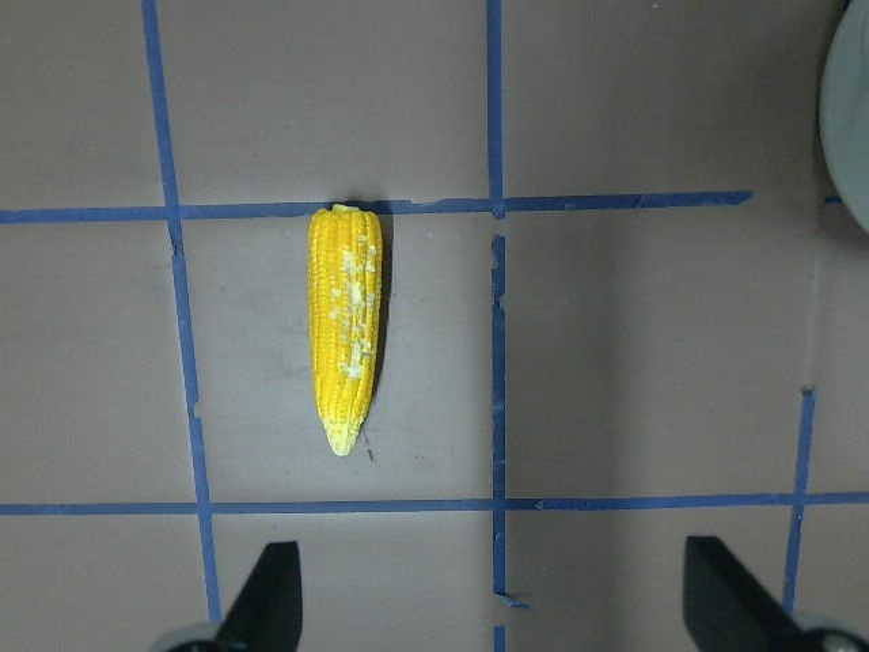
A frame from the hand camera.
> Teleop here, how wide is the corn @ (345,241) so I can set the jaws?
About 4.6 cm across.
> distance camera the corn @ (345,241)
42.6 cm, roughly.
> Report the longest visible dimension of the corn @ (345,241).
I'd put the corn @ (345,241) at 18.1 cm.
